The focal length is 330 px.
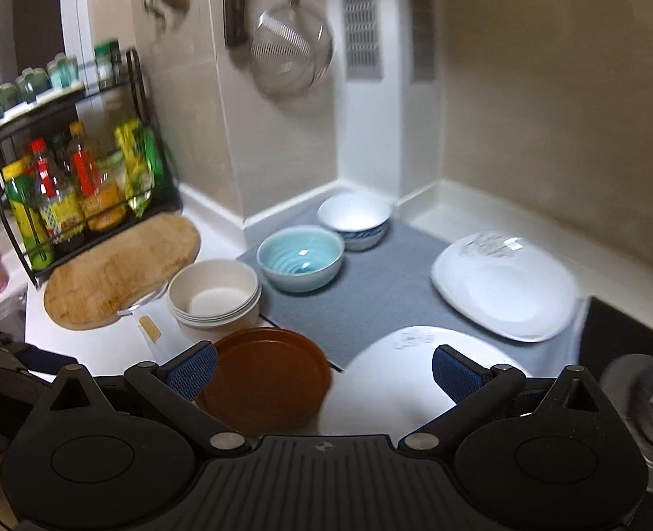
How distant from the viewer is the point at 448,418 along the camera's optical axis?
2.49 inches

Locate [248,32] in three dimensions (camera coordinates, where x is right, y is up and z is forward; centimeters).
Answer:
(-11.4, 35.0, 39.2)

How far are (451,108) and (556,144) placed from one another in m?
0.21

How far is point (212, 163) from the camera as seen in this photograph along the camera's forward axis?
547 mm

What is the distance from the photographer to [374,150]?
1.813 ft

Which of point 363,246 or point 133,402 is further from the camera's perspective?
point 363,246

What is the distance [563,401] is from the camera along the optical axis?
0.06 m

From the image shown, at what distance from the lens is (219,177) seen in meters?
0.55

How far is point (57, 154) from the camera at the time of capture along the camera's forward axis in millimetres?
548

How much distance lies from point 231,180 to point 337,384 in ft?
1.22

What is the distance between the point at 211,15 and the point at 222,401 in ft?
1.69

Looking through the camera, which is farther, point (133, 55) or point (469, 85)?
point (133, 55)

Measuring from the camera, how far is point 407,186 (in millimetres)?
569

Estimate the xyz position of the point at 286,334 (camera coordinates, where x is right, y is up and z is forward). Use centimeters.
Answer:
(-4.7, -8.1, 38.1)

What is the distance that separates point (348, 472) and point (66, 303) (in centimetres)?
63.5

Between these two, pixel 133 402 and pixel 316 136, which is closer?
pixel 133 402

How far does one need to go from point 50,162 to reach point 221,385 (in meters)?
0.67

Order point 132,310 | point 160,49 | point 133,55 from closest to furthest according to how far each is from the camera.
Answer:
1. point 132,310
2. point 160,49
3. point 133,55

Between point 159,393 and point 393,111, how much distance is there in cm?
52.0

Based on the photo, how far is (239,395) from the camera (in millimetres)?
320

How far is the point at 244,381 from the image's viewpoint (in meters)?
0.34

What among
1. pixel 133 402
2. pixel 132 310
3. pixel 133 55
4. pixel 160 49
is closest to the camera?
pixel 133 402

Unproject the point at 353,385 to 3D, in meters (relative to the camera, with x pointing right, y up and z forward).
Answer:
(0.027, -0.114, 0.300)
